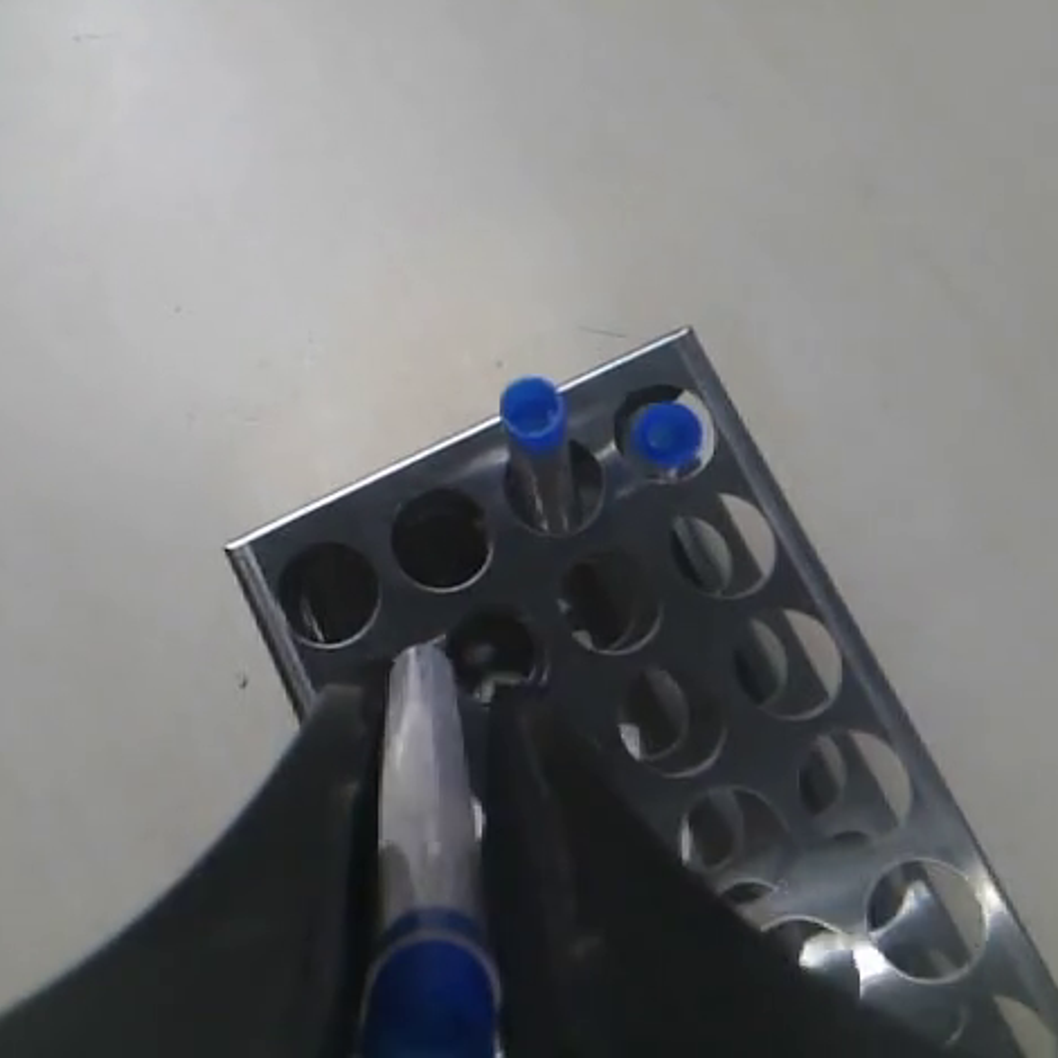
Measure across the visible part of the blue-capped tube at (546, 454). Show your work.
Real size ≈ 1.1 cm
Opposite edges: (510, 460), (568, 452)
Apparent size = √((568 - 510)² + (460 - 452)²) = 59 px
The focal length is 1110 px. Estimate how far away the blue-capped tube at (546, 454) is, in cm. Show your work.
Depth = focal length × real size / apparent size = 1110 × 1.1 / 59 = 20.7 cm
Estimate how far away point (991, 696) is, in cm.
29.9
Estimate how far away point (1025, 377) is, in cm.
31.7
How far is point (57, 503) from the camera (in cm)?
31.5
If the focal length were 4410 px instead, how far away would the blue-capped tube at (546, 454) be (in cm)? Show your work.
Depth = focal length × real size / apparent size = 4410 × 1.1 / 59 = 82.2 cm
